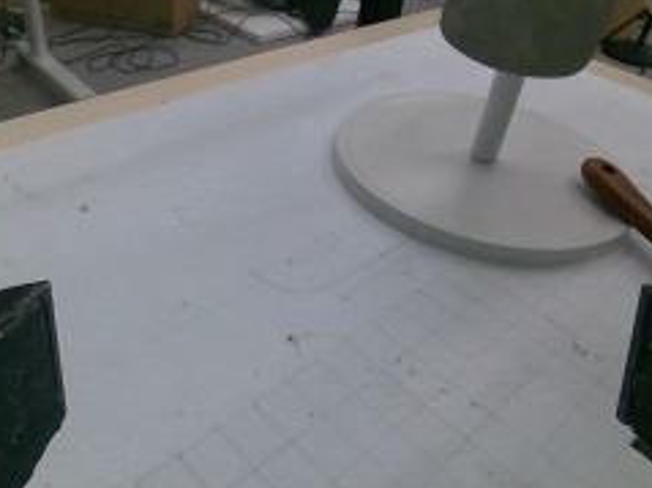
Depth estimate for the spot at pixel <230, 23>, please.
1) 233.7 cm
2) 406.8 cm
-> 1
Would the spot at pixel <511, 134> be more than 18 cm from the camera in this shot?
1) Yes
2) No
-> 1
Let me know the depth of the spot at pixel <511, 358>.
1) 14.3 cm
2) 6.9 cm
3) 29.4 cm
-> 3
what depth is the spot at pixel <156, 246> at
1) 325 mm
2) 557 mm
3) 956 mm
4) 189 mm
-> 1
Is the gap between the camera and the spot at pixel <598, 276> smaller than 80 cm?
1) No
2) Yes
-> 2
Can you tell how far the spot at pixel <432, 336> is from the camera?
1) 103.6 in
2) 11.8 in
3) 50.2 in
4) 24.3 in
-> 2
